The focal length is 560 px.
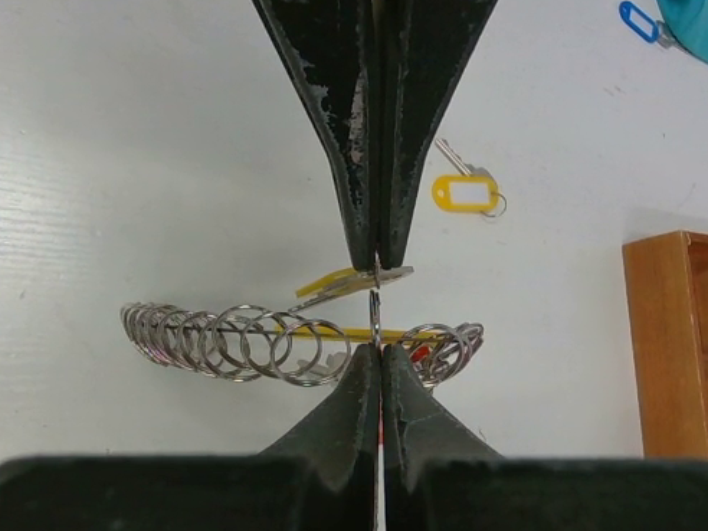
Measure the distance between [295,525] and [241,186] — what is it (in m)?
0.26

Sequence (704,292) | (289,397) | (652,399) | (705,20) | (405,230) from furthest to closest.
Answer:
(705,20)
(704,292)
(652,399)
(289,397)
(405,230)

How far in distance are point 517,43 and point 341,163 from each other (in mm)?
338

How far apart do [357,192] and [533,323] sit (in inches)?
10.50

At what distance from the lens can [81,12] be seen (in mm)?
267

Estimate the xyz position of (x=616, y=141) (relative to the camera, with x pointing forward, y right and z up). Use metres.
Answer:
(0.431, 0.206, 0.097)

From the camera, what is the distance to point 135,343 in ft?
0.80

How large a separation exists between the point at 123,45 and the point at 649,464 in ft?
0.96

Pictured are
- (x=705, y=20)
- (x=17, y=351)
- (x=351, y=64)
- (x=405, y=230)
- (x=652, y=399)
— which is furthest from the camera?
(x=705, y=20)

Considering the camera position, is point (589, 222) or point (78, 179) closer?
point (78, 179)

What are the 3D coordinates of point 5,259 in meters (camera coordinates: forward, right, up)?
(0.234, -0.140, 0.002)

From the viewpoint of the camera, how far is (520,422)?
1.097 feet

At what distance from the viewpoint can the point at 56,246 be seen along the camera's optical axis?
0.24 meters

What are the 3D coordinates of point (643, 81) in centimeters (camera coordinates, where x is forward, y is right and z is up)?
(46.3, 24.5, 15.6)

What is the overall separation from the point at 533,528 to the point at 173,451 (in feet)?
0.80

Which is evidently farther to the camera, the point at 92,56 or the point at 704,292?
the point at 704,292

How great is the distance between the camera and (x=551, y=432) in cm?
34.4

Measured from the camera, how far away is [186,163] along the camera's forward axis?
0.901ft

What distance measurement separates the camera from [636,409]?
384 mm

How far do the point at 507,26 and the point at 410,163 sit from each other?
1.093ft

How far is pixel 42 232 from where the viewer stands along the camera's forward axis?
241 mm

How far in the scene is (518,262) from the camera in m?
0.36

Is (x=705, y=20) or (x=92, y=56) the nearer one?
(x=92, y=56)
